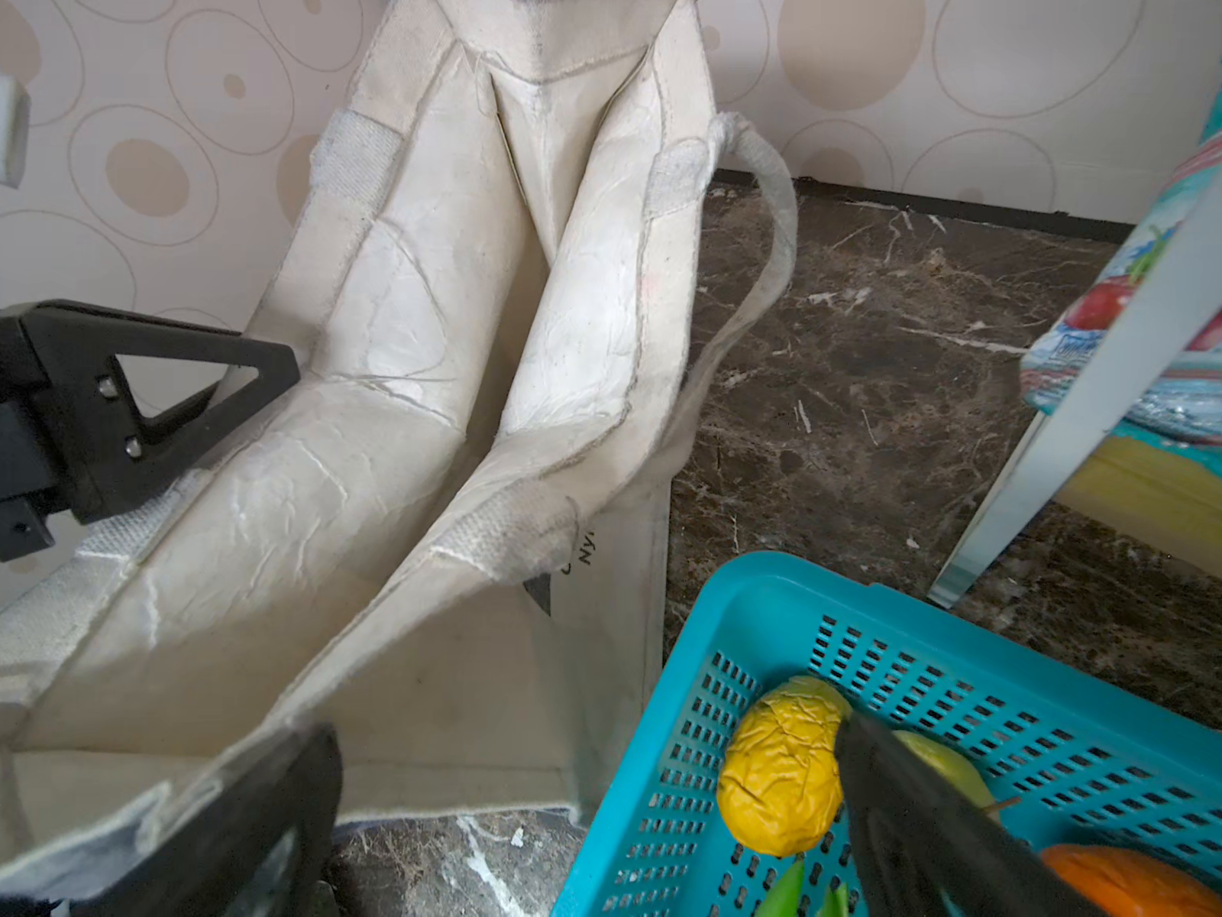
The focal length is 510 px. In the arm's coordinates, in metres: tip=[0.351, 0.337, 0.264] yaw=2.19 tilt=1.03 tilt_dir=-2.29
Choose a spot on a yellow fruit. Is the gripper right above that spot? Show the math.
Yellow fruit: pixel (780, 794)
Going straight down, the gripper lands at: (727, 759)
Gap right in the picture ~ 0.023 m
Gap up in the picture ~ -0.014 m
Picture right, in the arm's axes = (cos(yaw), sin(yaw)) = (cos(2.19), sin(2.19)) = (-0.580, 0.814)
Picture up, in the arm's axes = (-sin(yaw), cos(yaw)) = (-0.814, -0.580)
Move = gap right * picture right + gap up * picture up = 0.023 * (-0.580, 0.814) + (-0.014) * (-0.814, -0.580) = (-0.002, 0.027) m
Target = tip + move = (0.351, 0.337) + (-0.002, 0.027) = (0.349, 0.364) m
Distance to move = sqrt((-0.002)**2 + 0.027**2) = 0.027 m
Lined up (within 0.02 m)? 0.027 >= 0.02, so no
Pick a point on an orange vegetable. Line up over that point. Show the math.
Orange vegetable: pixel (1136, 886)
Going straight down, the gripper lands at: (727, 759)
Gap right in the picture ~ 0.145 m
Gap up in the picture ~ -0.042 m
Picture right, in the arm's axes = (cos(yaw), sin(yaw)) = (cos(2.19), sin(2.19)) = (-0.580, 0.814)
Picture up, in the arm's axes = (-sin(yaw), cos(yaw)) = (-0.814, -0.580)
Move = gap right * picture right + gap up * picture up = 0.145 * (-0.580, 0.814) + (-0.042) * (-0.814, -0.580) = (-0.050, 0.142) m
Target = tip + move = (0.351, 0.337) + (-0.050, 0.142) = (0.301, 0.479) m
Distance to move = sqrt((-0.050)**2 + 0.142**2) = 0.151 m
Already lined up (within 0.02 m)? 0.151 >= 0.02, so no
